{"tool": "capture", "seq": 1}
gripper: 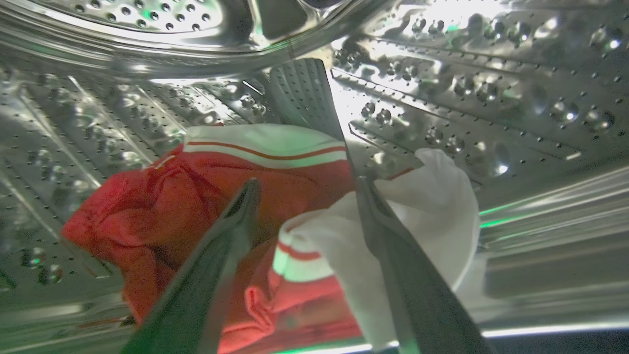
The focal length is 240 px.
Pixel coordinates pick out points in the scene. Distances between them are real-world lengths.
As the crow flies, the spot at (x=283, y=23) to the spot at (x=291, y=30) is 1.3 cm.
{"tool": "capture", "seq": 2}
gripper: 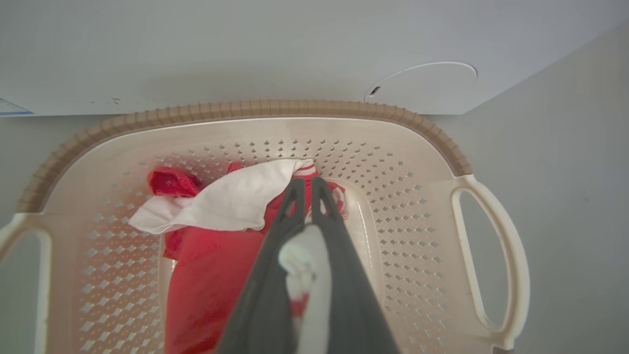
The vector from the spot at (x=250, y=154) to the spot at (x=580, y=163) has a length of 53.9 cm.
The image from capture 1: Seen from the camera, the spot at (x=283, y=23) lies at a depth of 28.5 cm.
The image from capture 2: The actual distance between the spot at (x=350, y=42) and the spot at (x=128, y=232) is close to 25.5 cm.
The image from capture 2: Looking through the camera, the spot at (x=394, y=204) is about 26.2 cm away.
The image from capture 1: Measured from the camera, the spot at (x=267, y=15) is 27.4 cm away.
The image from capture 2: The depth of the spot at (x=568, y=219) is 35.9 cm.
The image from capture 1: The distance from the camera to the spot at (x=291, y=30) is 29.3 cm.
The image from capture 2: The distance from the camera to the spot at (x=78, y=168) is 16.0 cm.
